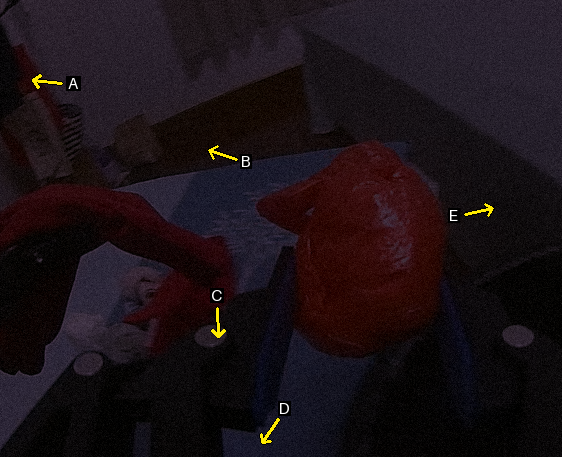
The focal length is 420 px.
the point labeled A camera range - 53.1 in
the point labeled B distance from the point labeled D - 77.4 in
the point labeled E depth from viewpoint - 25.6 in
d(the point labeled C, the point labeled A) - 66.7 in
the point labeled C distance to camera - 3.4 in
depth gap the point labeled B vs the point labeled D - 72.9 in
